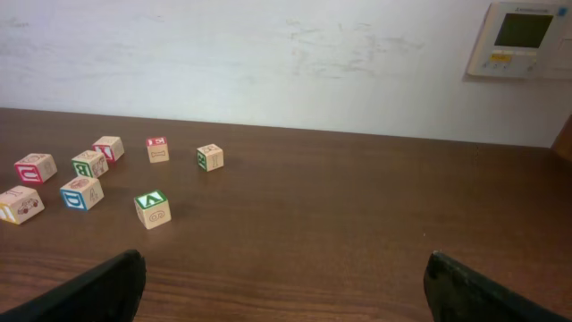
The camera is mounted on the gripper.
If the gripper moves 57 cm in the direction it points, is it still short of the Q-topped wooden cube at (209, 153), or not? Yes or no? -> no
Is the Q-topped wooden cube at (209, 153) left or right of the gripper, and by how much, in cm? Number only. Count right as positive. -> -11.7
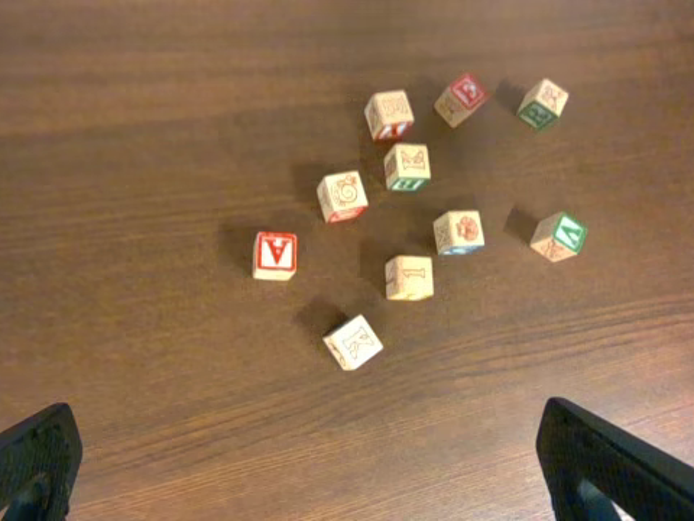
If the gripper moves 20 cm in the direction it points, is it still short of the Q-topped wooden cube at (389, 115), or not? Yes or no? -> yes
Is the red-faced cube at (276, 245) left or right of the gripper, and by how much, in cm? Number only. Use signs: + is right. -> -2.7
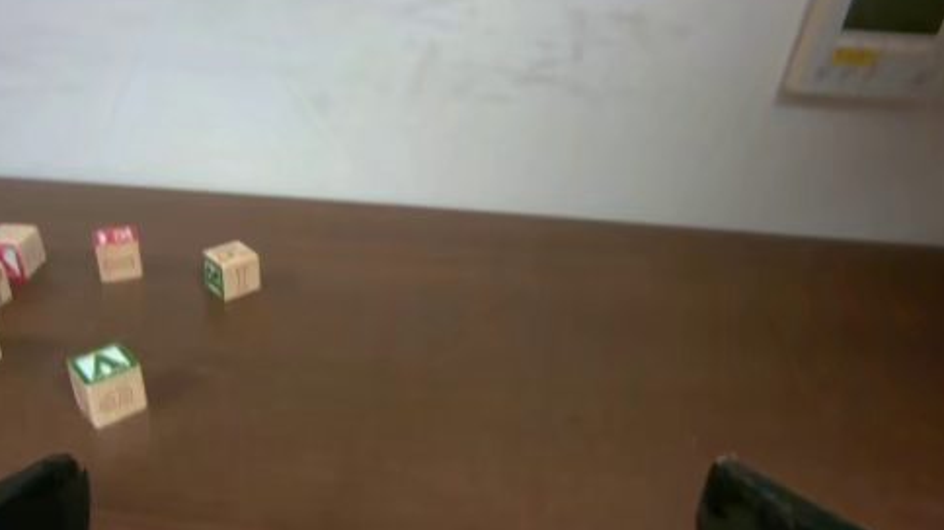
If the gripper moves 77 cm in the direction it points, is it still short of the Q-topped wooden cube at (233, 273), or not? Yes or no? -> no
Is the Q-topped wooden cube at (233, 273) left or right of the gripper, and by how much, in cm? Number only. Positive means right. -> -11.6
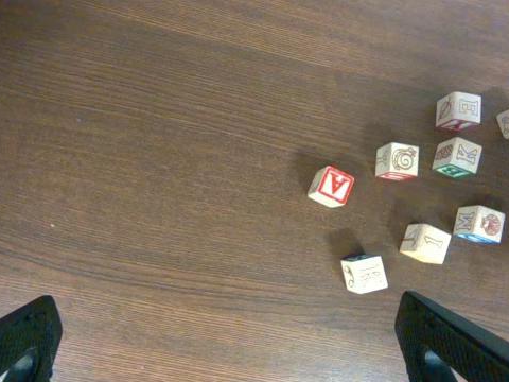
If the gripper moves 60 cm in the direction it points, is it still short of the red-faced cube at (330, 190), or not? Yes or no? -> no
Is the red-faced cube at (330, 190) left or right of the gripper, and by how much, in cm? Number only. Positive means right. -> 9.6
